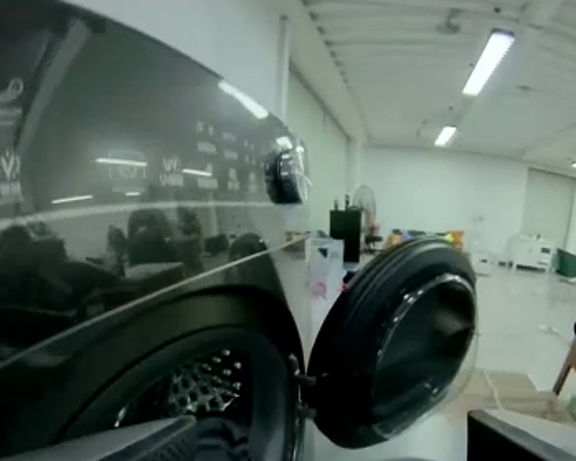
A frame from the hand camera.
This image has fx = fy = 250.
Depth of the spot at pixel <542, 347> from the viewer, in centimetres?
134.7 cm

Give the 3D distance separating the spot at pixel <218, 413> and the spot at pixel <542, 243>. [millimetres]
6928 mm

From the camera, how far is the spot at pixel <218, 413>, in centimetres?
35.2 cm

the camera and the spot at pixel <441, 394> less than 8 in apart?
no

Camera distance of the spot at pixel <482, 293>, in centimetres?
290.5 cm

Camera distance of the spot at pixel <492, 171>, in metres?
4.618 m

